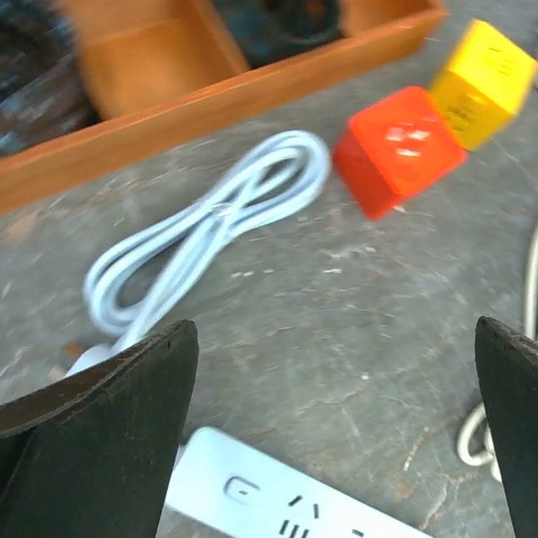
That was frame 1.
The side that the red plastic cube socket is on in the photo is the right.
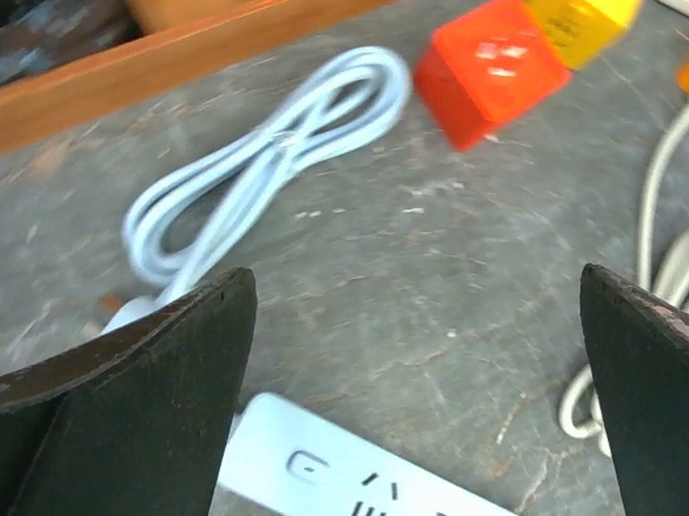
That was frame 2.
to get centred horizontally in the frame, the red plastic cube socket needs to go left.
